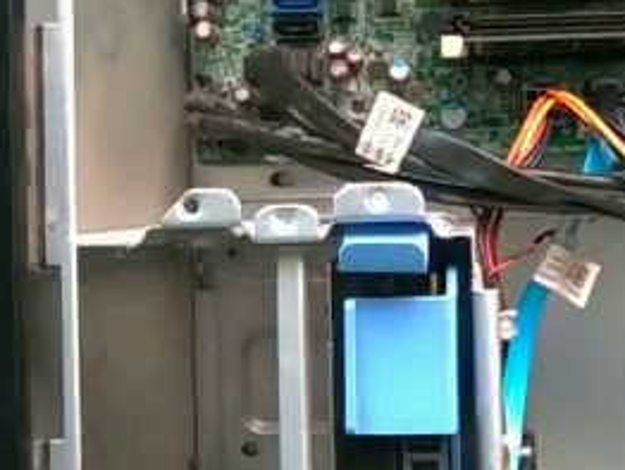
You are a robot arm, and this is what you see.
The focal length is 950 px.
Measured from the camera, is the point at <387, 58> farther than the point at <385, 311>? Yes or no?
Answer:
yes
Could you estimate how far the point at <387, 251> is from the camera (centimetres)?
Answer:
17.7 cm
Say the depth of the point at <373, 277>. Use centimetres.
Answer:
18.2 cm
What's the distance from my viewpoint to the point at <89, 153> (centimetres)?
Answer:
25.0 cm
